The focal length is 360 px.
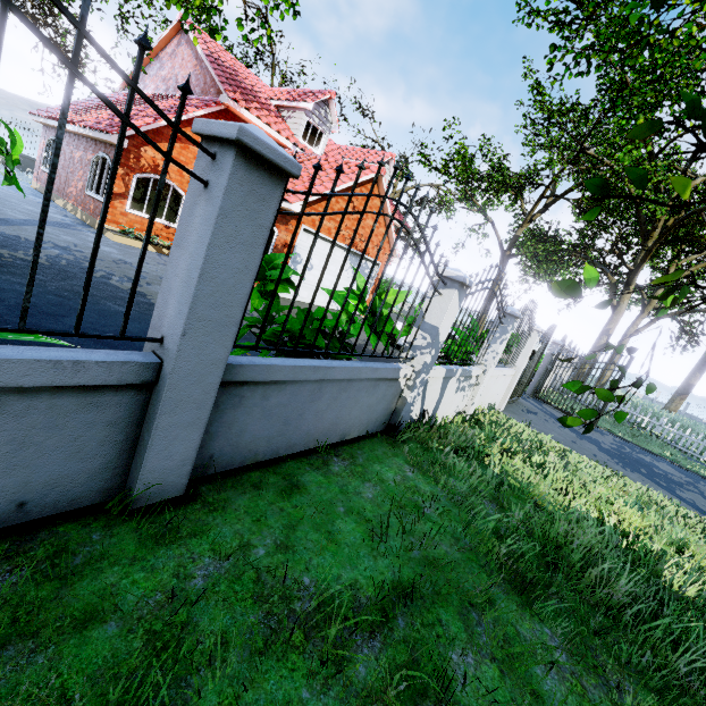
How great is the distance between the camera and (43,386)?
67.6 inches

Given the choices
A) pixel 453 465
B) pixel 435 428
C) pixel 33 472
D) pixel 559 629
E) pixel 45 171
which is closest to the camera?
pixel 33 472

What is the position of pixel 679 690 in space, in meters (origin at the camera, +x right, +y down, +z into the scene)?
(2.26, 2.34, 2.52)

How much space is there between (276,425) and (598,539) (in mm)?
3585

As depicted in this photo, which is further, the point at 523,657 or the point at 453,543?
the point at 453,543

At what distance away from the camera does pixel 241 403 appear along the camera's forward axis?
2.73 m

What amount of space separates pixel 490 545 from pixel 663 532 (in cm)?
354

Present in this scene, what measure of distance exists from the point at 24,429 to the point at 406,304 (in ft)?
109

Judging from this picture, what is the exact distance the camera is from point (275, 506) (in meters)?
2.73

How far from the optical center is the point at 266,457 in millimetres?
3247

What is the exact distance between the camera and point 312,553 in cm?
245

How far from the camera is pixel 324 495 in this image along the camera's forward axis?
3087 mm

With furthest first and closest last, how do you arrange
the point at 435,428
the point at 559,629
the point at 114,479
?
the point at 435,428, the point at 559,629, the point at 114,479

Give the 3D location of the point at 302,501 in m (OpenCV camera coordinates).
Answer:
(-0.40, 1.18, 2.91)

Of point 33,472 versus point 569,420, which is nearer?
point 569,420

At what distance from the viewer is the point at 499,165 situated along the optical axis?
2421cm

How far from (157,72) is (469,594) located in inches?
945

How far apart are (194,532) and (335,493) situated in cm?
125

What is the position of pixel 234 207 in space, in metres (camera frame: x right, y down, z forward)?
(-0.62, -0.76, 1.90)

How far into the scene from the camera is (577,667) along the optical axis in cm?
237

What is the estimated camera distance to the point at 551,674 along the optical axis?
225 centimetres

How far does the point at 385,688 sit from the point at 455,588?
2.90ft

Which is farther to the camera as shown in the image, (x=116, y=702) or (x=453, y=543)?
(x=453, y=543)
